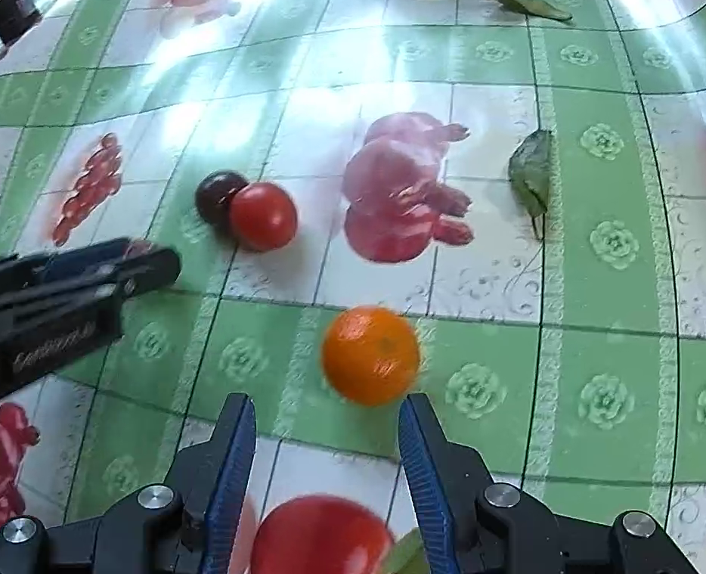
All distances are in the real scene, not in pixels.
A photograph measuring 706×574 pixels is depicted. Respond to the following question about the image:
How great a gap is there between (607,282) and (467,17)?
0.195 metres

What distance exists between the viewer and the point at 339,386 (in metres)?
0.164

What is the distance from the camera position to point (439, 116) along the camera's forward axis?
0.751 feet

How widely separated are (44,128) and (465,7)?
349mm

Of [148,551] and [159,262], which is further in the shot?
[159,262]

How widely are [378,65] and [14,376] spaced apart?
0.246 m

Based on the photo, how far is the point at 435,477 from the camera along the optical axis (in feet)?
0.285

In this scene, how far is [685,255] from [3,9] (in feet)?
2.073

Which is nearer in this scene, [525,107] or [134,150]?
[525,107]

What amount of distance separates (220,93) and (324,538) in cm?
26.7

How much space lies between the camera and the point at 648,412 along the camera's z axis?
0.148m

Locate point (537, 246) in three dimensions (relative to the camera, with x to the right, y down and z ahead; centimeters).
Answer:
(7.9, -1.7, 18.8)

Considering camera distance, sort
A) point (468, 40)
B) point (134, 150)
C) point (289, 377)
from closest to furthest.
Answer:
point (289, 377), point (468, 40), point (134, 150)

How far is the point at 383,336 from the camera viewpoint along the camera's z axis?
6.20 inches

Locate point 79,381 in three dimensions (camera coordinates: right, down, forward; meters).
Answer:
(-0.146, 0.051, 0.217)

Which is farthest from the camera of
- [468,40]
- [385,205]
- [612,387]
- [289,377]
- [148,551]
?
[468,40]

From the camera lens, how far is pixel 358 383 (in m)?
0.159

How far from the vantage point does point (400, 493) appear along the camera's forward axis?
0.161 meters

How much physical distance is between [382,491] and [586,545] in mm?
104

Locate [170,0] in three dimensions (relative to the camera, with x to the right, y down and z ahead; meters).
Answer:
(-0.161, -0.262, 0.342)

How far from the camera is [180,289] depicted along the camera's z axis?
0.223 meters

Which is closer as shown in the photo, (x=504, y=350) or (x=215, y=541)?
(x=215, y=541)

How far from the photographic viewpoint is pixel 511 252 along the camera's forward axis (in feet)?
0.622
